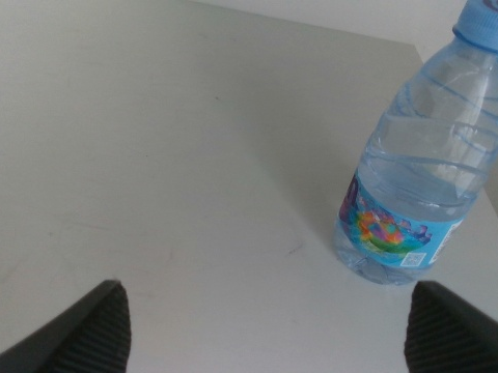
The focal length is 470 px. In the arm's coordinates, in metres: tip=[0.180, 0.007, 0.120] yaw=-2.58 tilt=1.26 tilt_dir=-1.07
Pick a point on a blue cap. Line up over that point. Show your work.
Blue cap: pixel (497, 24)
Going straight down, the gripper lands: below the image
Error right in the image ~ 0.091 m
Error up in the image ~ 0.122 m
Image right, in the arm's axes = (cos(yaw), sin(yaw)) = (cos(-2.58), sin(-2.58)) = (-0.846, -0.533)
Image up, in the arm's axes = (-sin(yaw), cos(yaw)) = (0.533, -0.846)
Move = error right * image right + error up * image up = 0.091 * (-0.846, -0.533) + 0.122 * (0.533, -0.846) = (-0.012, -0.152) m
Target = tip + move = (0.180, 0.007) + (-0.012, -0.152) = (0.168, -0.145) m
Distance to move = sqrt((-0.012)**2 + (-0.152)**2) = 0.152 m
Lined up before moving (within 0.02 m)? 0.152 >= 0.02, so no
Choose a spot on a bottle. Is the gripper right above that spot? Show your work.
Bottle: pixel (435, 143)
Going straight down, the gripper lands: below the image
Error right in the image ~ 0.088 m
Error up in the image ~ 0.119 m
Image right, in the arm's axes = (cos(yaw), sin(yaw)) = (cos(-2.58), sin(-2.58)) = (-0.846, -0.533)
Image up, in the arm's axes = (-sin(yaw), cos(yaw)) = (0.533, -0.846)
Move = error right * image right + error up * image up = 0.088 * (-0.846, -0.533) + 0.119 * (0.533, -0.846) = (-0.011, -0.148) m
Target = tip + move = (0.180, 0.007) + (-0.011, -0.148) = (0.169, -0.141) m
Distance to move = sqrt((-0.011)**2 + (-0.148)**2) = 0.148 m
Lined up (within 0.02 m)? 0.148 >= 0.02, so no
